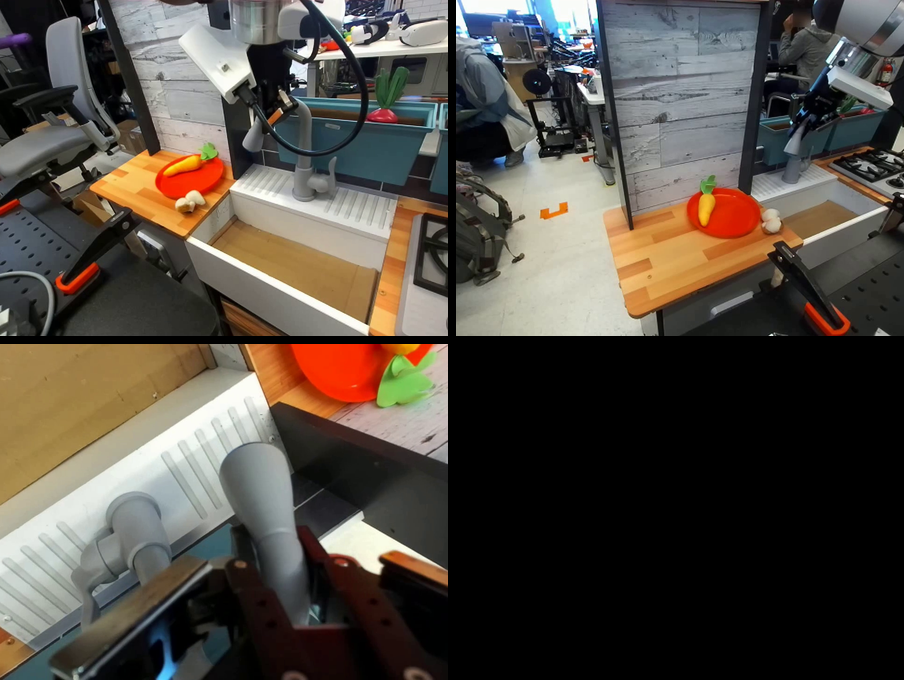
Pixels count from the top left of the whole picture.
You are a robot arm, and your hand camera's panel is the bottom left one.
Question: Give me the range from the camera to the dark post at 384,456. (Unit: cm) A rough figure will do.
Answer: 21cm

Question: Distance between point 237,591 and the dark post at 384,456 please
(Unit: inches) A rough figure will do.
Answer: 6in

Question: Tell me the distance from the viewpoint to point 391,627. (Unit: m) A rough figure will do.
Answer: 0.09m

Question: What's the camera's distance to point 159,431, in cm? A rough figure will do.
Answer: 30cm

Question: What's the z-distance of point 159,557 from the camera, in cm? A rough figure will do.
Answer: 25cm

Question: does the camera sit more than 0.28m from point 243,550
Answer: nope

